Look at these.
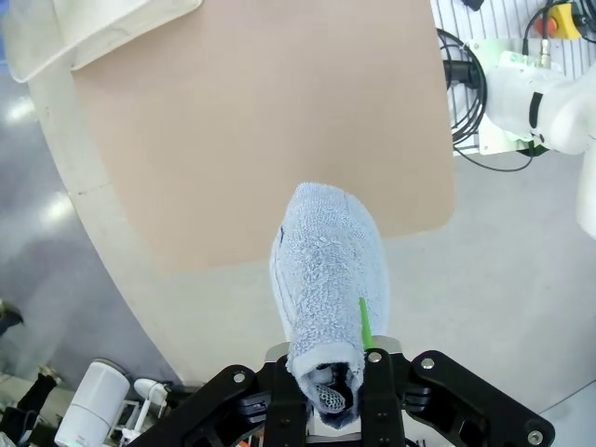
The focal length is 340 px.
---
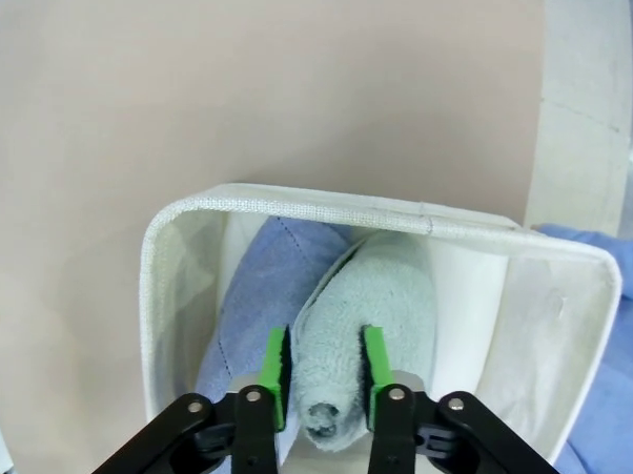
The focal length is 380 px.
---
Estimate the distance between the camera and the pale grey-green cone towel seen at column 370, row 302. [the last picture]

About 16 cm.

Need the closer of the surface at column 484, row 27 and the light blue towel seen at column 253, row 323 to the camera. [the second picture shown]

The light blue towel seen at column 253, row 323.

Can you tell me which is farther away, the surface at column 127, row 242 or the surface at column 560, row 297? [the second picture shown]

The surface at column 127, row 242.

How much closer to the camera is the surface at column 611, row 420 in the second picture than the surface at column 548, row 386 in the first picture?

205 cm.

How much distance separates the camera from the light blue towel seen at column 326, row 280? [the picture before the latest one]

About 13 cm.

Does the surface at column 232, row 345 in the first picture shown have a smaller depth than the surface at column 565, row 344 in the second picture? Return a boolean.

False

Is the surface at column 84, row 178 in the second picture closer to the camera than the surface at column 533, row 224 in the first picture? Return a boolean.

True

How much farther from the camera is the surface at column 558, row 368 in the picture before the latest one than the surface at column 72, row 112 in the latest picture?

187 cm.

